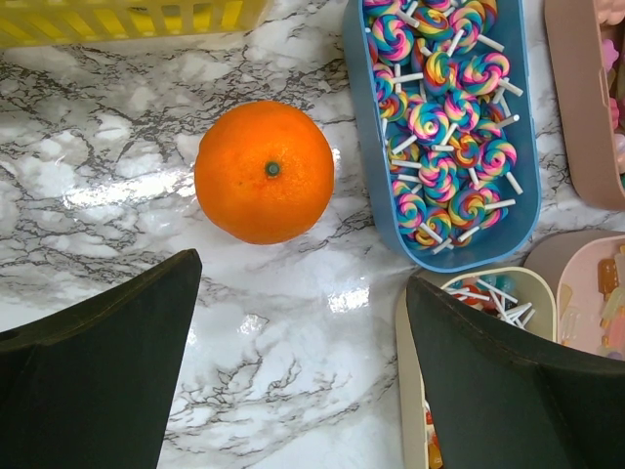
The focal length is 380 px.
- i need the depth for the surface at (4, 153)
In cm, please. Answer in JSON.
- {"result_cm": 21.5}
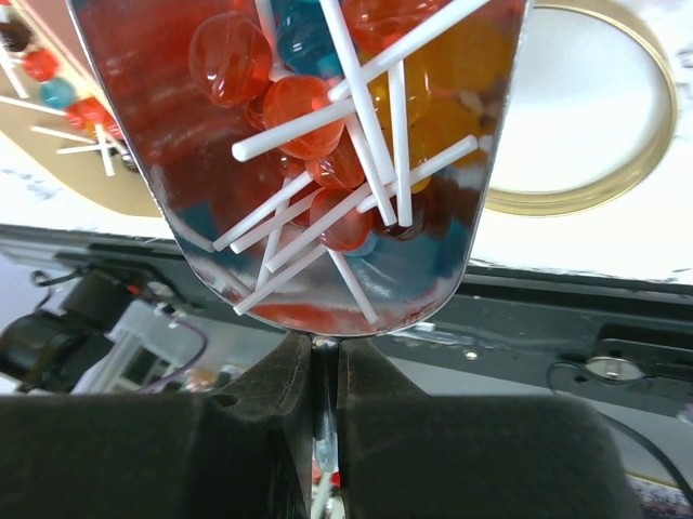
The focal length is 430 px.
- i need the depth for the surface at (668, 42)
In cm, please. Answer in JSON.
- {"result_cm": 11.7}
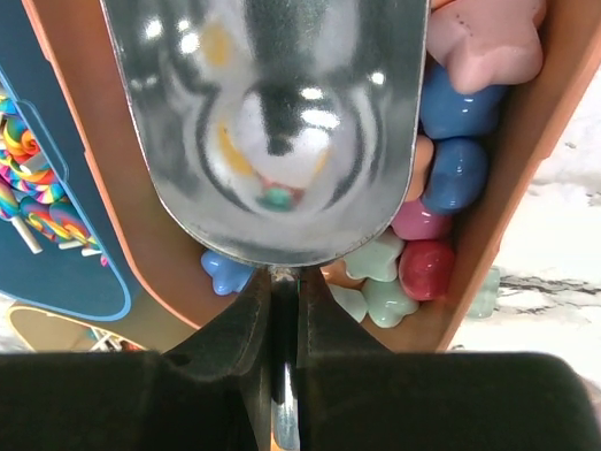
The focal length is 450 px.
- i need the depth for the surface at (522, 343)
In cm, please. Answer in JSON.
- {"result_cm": 18.6}
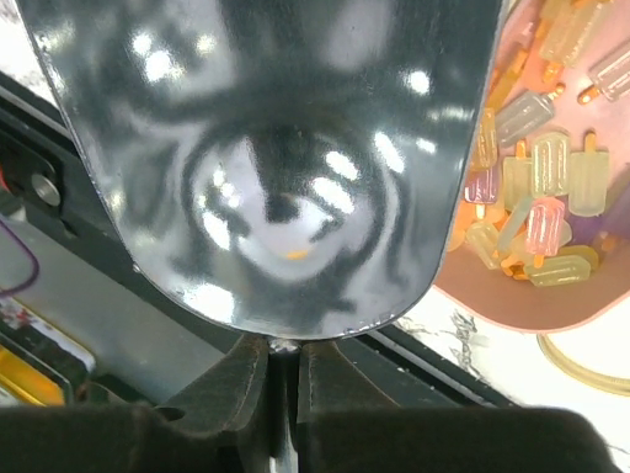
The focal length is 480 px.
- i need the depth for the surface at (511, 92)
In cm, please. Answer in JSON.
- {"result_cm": 19.8}
